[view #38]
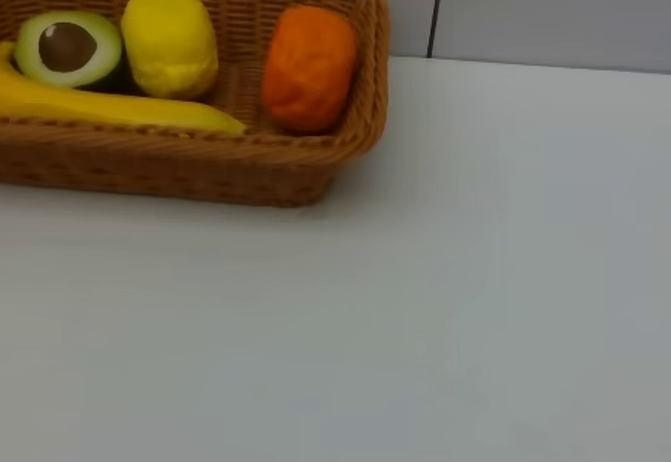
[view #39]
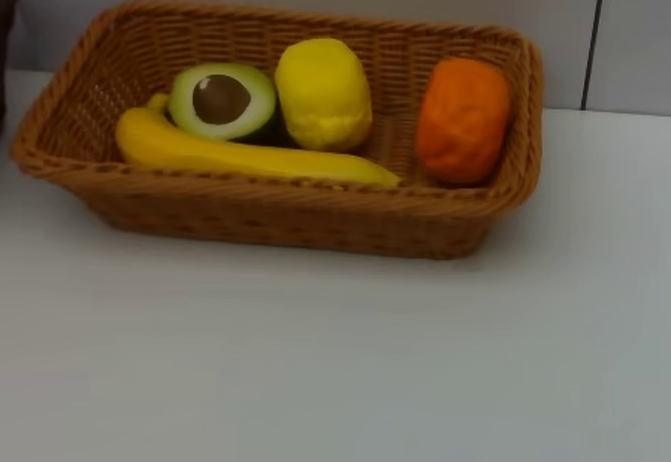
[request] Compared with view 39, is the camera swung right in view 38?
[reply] Yes
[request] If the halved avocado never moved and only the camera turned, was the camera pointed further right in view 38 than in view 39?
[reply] Yes
